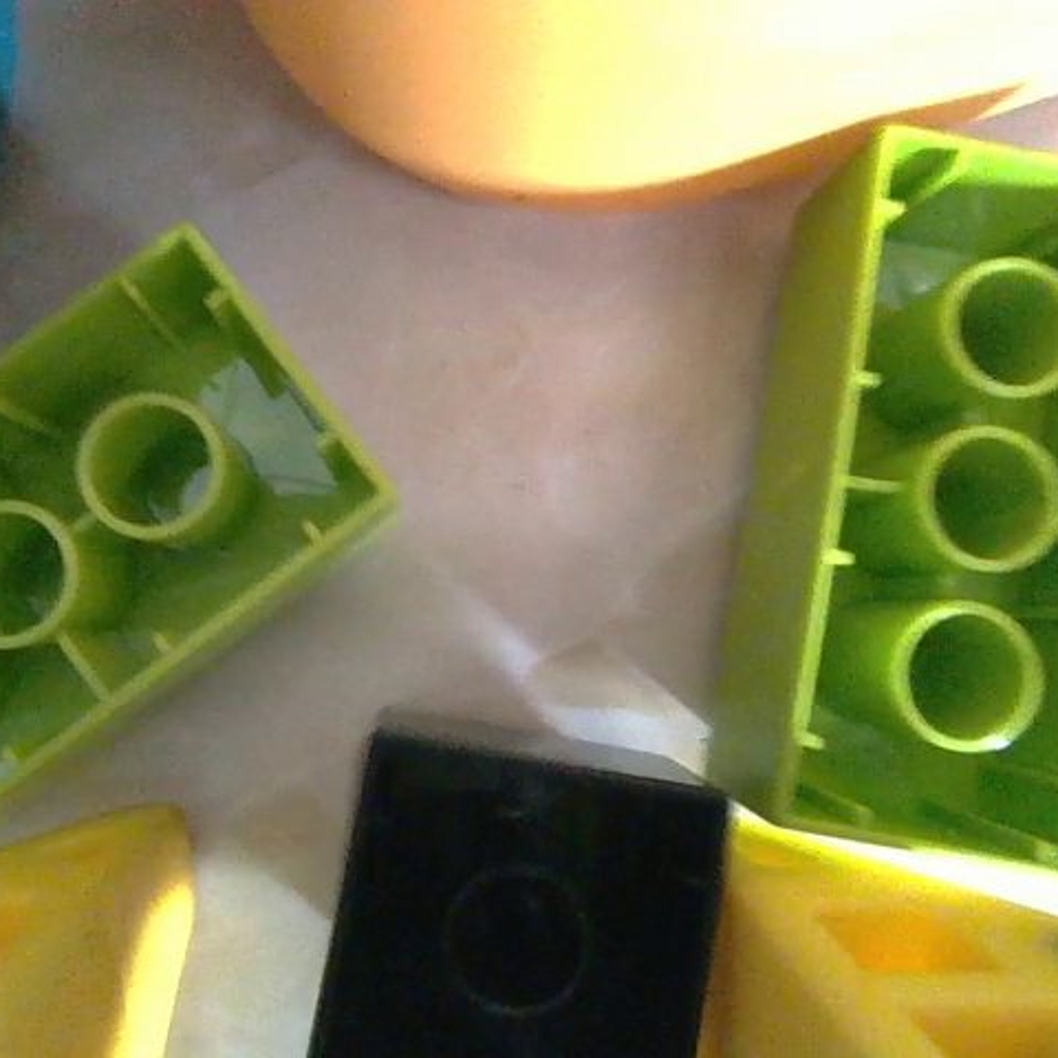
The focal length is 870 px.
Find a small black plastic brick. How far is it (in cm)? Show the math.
Position in the image: (523, 915)
Edges: (342, 882), (714, 944)
Size in pixels = sqrt((714 - 342)**2 + (944 - 882)**2) = 377 px
Physical size ~ 3.1 cm
Distance from the camera = focal length * physical size / size in pixels = 870 * 3.1 / 377 = 7.2 cm
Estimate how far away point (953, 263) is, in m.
0.096
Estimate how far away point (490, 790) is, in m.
0.072
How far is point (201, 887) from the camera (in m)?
0.094
